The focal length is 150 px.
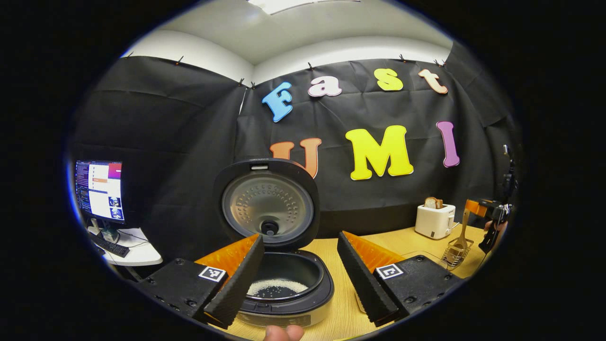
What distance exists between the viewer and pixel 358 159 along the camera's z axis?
69.0 cm

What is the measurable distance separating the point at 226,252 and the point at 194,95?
104.3 cm

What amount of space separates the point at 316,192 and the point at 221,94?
1.073 m

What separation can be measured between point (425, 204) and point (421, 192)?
0.259 ft

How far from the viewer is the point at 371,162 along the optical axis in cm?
66.0

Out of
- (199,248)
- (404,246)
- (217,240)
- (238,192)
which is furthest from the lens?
(217,240)

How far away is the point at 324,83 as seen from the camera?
2.609 feet

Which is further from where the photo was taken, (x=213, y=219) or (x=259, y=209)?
(x=213, y=219)

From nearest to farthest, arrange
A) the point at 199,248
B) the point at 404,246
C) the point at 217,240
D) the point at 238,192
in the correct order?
the point at 238,192
the point at 404,246
the point at 199,248
the point at 217,240

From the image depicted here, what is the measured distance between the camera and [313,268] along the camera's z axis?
23.8 centimetres

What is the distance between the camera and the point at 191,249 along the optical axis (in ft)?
1.917

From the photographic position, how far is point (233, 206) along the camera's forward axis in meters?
0.276

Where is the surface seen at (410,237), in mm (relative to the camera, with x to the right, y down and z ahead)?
(488, 333, 480)

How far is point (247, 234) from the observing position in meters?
0.300

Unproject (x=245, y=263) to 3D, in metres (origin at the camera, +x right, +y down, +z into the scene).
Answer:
(-0.040, 0.075, 0.084)

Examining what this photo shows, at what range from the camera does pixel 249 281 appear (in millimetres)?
79

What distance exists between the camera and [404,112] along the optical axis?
0.590 m

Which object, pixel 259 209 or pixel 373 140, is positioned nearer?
pixel 259 209

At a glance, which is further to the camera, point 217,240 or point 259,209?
point 217,240

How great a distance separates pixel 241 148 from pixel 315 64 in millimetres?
892

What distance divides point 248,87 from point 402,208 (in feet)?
4.817

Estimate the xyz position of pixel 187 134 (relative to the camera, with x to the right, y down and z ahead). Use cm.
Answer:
(-66.6, -24.9, 66.0)

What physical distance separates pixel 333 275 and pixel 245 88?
1472 millimetres
